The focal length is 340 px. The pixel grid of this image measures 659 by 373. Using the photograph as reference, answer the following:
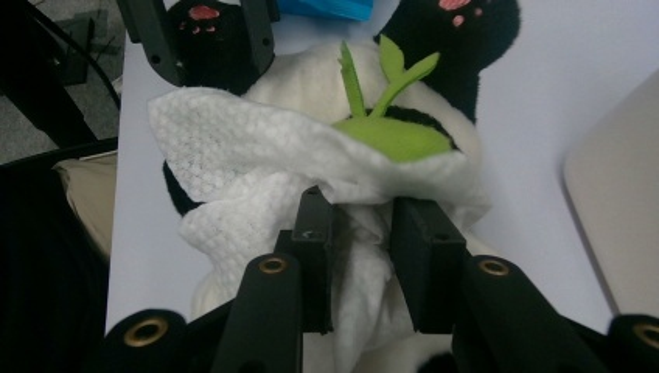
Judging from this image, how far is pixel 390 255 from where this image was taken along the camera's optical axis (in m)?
0.097

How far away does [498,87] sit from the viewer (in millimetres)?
271

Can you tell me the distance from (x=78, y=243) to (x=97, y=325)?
8.0cm

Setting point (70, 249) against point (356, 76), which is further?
point (70, 249)

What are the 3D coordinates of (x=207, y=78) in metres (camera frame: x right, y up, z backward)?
(-0.052, 0.046, -0.144)

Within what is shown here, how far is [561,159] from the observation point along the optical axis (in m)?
0.245

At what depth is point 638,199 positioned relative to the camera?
175 millimetres

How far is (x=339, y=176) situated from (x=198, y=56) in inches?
3.56

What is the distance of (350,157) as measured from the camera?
0.089 meters

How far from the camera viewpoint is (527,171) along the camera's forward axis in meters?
0.241

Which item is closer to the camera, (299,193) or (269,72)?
(299,193)

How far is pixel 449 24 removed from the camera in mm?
128

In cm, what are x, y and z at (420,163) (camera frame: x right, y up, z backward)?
(2.4, 0.6, -9.0)

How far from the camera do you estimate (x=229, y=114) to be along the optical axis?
0.094m

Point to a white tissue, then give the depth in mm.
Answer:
(257, 148), 95 mm

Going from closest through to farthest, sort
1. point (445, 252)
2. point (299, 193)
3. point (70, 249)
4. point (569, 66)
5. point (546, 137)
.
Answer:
1. point (445, 252)
2. point (299, 193)
3. point (546, 137)
4. point (569, 66)
5. point (70, 249)

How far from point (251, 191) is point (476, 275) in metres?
0.063

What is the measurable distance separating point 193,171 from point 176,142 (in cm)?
1.0
